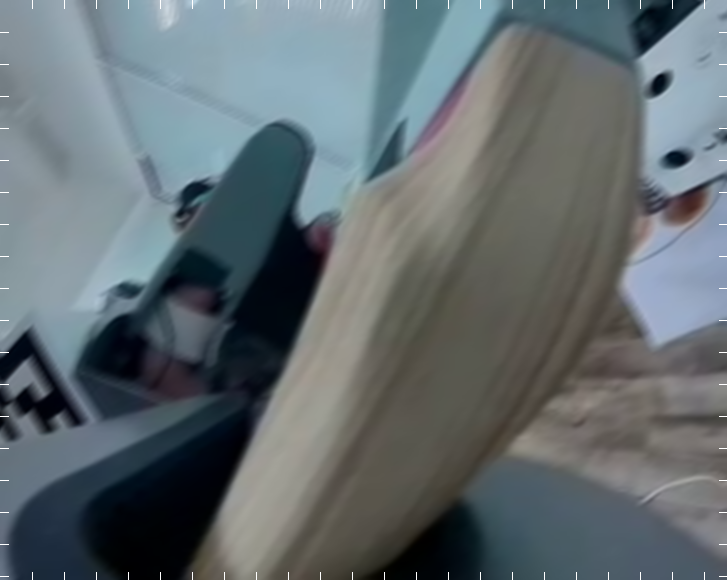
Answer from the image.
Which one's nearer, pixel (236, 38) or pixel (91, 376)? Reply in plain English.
Pixel (91, 376) is in front.
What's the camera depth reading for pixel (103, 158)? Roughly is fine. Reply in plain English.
Its depth is about 2.7 m.
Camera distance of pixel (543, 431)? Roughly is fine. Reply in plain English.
Roughly 1.2 m from the viewpoint.
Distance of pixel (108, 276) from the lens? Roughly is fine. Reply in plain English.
Approximately 3.2 m.
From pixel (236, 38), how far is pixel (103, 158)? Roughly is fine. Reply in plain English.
I'd say 2.4 m.
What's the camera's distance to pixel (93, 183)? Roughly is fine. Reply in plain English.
Pixel (93, 183) sits about 3.0 m away.
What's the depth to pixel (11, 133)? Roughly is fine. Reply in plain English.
2.0 m from the camera.
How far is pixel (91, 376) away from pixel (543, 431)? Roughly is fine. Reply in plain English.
It comes to 1.4 m.
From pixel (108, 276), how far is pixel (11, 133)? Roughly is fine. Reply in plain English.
Close to 1.7 m.
